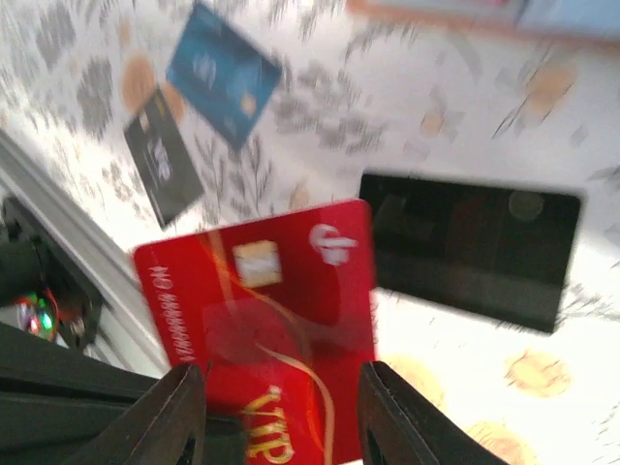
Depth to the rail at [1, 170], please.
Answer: Approximately 17.2 in.
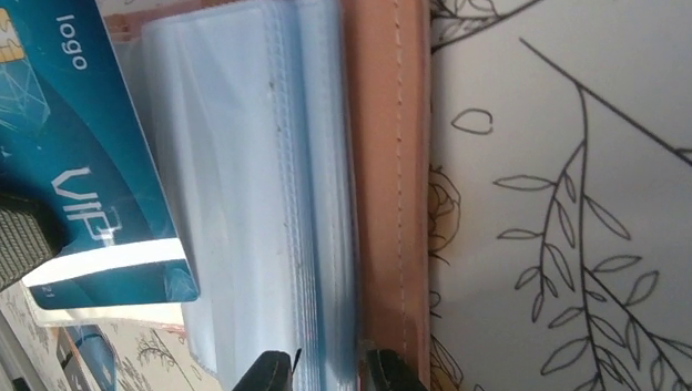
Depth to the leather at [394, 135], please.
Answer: Approximately 3.1 in.
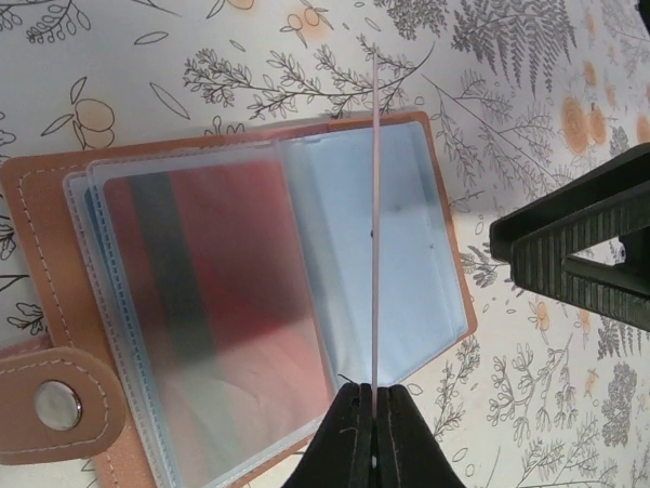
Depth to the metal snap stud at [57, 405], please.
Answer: Approximately 3.5 in.
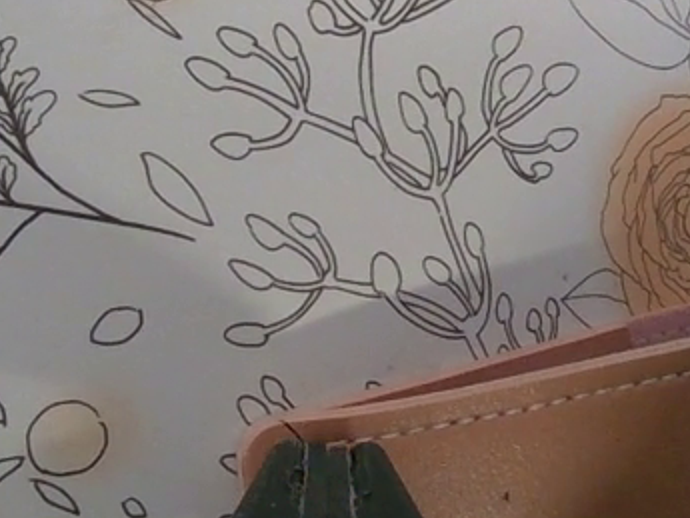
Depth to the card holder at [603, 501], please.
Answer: Approximately 4.3 in.
